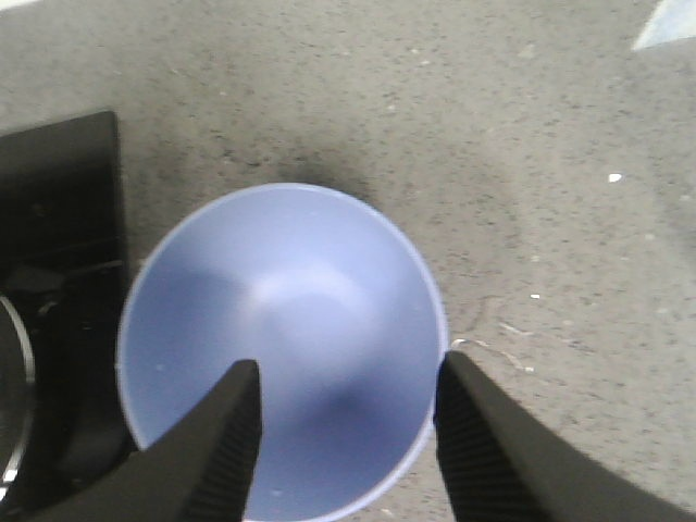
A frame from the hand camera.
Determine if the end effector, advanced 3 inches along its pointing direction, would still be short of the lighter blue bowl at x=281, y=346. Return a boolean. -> true
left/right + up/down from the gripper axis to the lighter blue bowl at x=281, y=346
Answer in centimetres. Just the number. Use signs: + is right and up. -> [-3.8, -8.5]
